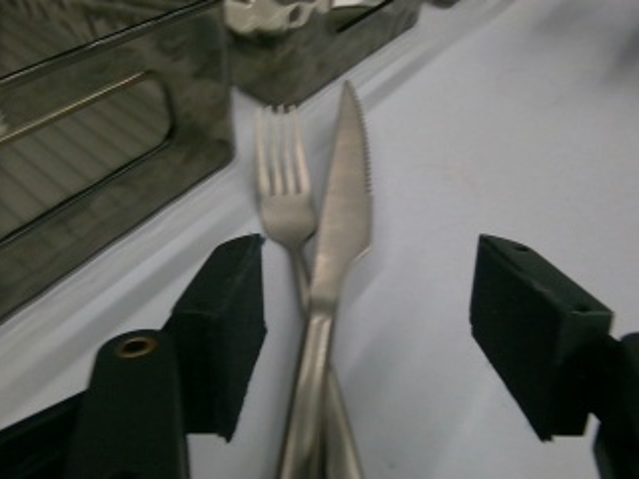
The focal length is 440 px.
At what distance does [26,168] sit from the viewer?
195mm

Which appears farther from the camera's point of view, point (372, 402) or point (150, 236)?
point (150, 236)

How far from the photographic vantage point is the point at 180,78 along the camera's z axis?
0.514 feet

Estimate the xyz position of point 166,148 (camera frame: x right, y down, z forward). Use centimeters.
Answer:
(-5.9, -3.5, 17.0)

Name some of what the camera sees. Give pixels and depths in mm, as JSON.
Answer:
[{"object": "fork", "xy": [284, 188], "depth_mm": 200}]

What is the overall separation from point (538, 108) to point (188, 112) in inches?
7.95

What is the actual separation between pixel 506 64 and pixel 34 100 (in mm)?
268

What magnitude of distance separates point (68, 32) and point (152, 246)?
166mm

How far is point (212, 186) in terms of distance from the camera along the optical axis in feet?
0.657

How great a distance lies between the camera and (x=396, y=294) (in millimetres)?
172

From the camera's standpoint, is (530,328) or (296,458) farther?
(296,458)

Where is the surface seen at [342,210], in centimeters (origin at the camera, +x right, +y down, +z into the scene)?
(0.9, -1.2, 17.6)

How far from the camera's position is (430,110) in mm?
245

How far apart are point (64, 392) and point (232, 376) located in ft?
0.319

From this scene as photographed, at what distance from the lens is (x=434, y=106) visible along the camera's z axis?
0.247 metres

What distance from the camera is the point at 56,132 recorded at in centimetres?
21.1

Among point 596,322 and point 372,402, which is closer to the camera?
point 596,322

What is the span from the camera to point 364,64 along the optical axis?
268 mm
